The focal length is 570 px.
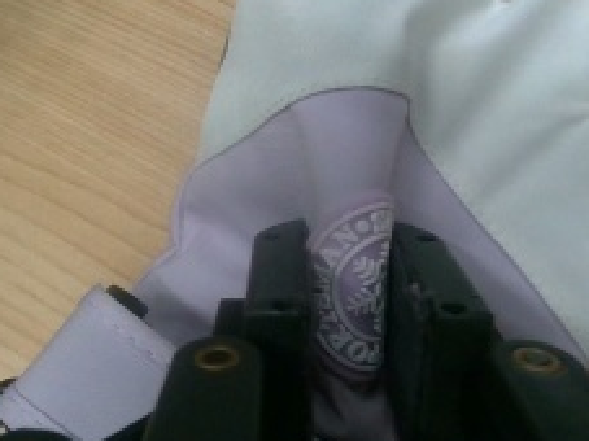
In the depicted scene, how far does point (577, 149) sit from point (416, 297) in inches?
1.76

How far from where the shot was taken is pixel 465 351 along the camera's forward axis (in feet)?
0.241

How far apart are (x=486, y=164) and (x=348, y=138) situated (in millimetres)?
27

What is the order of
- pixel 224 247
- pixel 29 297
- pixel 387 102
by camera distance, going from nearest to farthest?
pixel 387 102 → pixel 224 247 → pixel 29 297

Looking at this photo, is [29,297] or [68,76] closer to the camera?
[29,297]

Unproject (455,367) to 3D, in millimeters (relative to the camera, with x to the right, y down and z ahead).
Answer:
(21, 19, 74)

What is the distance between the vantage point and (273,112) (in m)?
0.101

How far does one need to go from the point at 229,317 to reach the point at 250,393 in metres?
0.022

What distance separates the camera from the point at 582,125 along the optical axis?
100mm

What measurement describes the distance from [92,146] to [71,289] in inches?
1.99

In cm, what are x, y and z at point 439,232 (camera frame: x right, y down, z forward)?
(2.7, 0.2, 10.5)

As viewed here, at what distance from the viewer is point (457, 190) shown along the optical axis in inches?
4.06

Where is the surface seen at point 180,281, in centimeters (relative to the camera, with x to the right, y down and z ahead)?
(-2.8, 1.5, 13.6)

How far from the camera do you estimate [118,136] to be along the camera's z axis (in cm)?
19.4

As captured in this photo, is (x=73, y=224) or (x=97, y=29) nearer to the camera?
(x=73, y=224)

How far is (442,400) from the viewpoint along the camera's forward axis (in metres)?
0.075

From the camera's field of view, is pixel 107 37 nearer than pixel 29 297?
No

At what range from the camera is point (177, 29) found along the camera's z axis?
8.21 inches

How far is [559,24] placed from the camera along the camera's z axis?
0.344 feet

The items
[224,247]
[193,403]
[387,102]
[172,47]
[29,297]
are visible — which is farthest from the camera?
[172,47]

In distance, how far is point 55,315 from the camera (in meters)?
0.171

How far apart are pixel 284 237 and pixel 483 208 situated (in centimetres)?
3.6

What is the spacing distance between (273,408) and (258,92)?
0.186 ft
